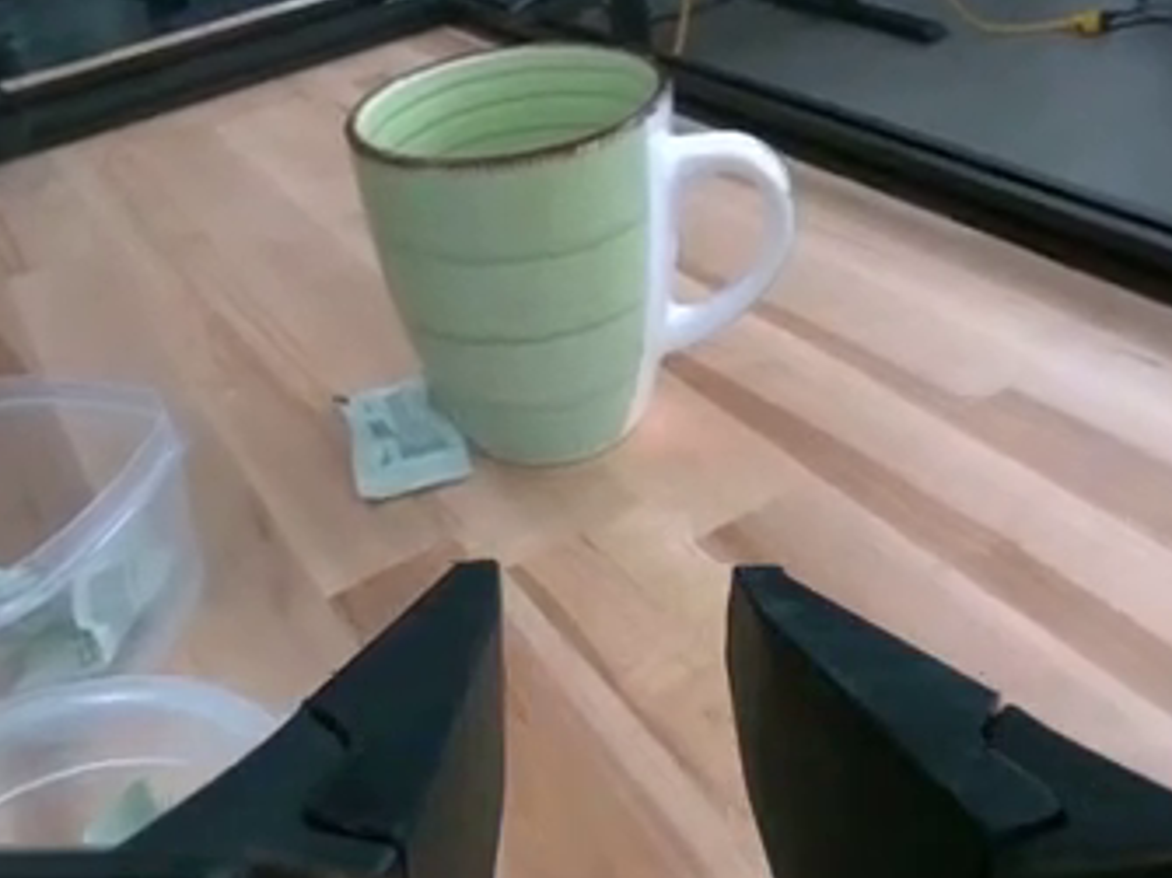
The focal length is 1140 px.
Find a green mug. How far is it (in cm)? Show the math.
Position in the image: (530, 351)
Edges: (392, 300), (784, 169)
Size in pixels = √((784 − 392)² + (300 − 169)²) = 413 px
Real size ≈ 11.4 cm
Distance = focal length × real size / size in pixels = 1140 × 11.4 / 413 = 31.5 cm
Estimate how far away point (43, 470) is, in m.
0.370
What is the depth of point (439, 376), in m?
0.329
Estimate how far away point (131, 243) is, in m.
0.527
